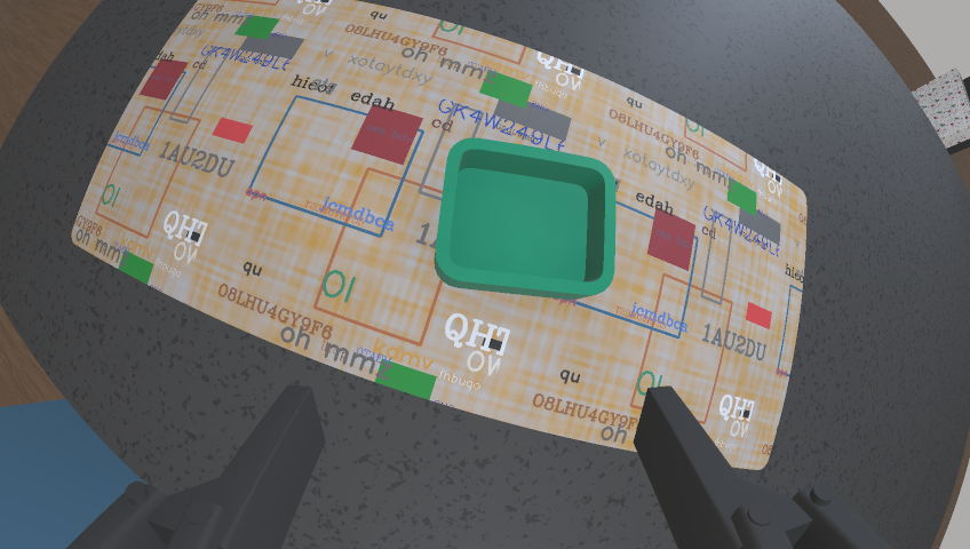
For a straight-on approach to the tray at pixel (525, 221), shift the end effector 2.6 cm to the right and 1.2 cm up.
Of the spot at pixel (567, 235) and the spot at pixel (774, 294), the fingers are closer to the spot at pixel (567, 235).
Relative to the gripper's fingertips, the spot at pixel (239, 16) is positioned 18.1 cm to the left, 16.7 cm up and 20.8 cm forward.
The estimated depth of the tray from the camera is 22.7 cm.
